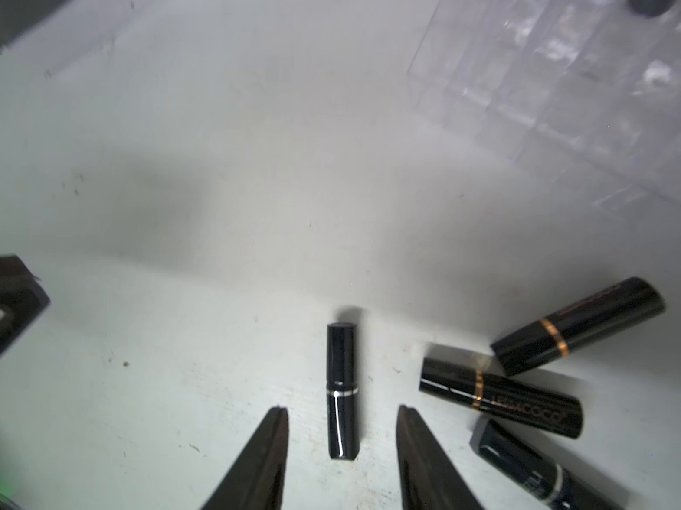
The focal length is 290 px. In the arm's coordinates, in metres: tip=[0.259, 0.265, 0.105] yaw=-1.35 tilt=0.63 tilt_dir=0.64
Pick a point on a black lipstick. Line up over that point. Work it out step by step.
Black lipstick: at (341, 388)
Spot straight below the gripper: (383, 357)
Offset right in the picture ~ -0.023 m
Offset up in the picture ~ -0.015 m
Picture right, in the arm's axes = (cos(yaw), sin(yaw)) = (cos(-1.35), sin(-1.35)) = (0.219, -0.976)
Picture up, in the arm's axes = (-sin(yaw), cos(yaw)) = (0.976, 0.219)
Move = offset right * picture right + offset up * picture up = -0.023 * (0.219, -0.976) + (-0.015) * (0.976, 0.219) = (-0.020, 0.019) m
Goal = tip + move = (0.259, 0.265) + (-0.020, 0.019) = (0.239, 0.284) m
Length of the move = sqrt((-0.020)**2 + 0.019**2) = 0.028 m
Lined up before the move (within 0.02 m)? 0.028 >= 0.02, so no
